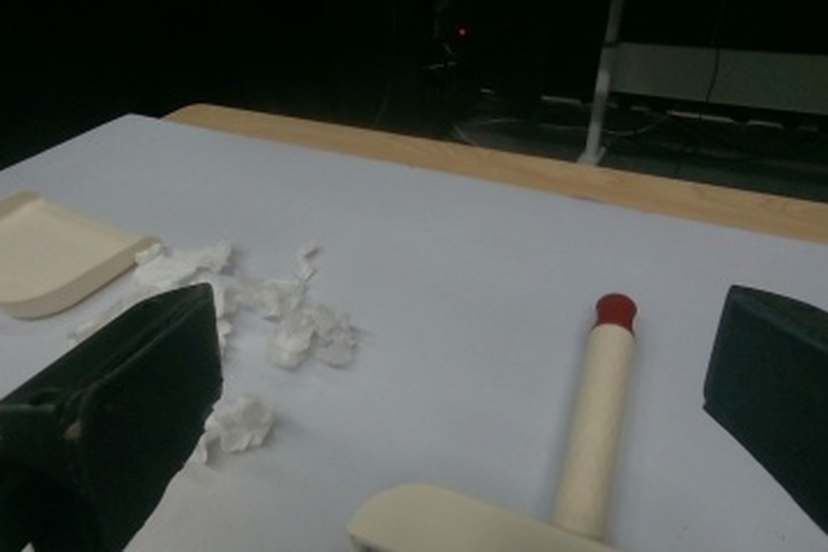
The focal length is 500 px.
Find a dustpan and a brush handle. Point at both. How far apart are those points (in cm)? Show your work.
Dustpan: at (24, 256), depth: about 38.0 cm
Brush handle: at (578, 507), depth: about 19.7 cm
Offset across the image: about 37.8 cm
Depth offset = 38.0 - 19.7 = 18.3 cm
Straight-line distance = sqrt(offset across the image^2 + depth offset^2) = sqrt(37.8^2 + 18.3^2) = 42.0 cm
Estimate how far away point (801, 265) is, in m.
0.318
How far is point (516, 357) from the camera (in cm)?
27.6
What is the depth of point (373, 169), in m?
0.458
